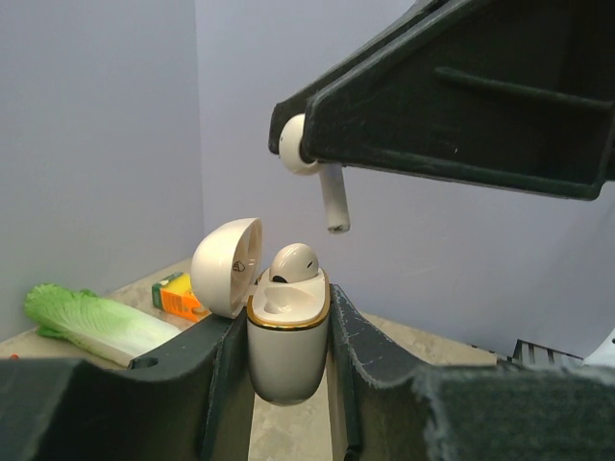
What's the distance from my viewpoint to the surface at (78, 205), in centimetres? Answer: 64.4 centimetres.
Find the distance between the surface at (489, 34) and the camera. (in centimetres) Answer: 9.0 centimetres.
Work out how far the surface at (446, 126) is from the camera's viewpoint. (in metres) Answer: 0.090 metres.
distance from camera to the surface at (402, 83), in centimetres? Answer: 8.4 centimetres.
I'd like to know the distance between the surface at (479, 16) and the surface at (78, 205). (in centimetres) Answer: 71.4 centimetres.
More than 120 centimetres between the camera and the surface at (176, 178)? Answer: No.
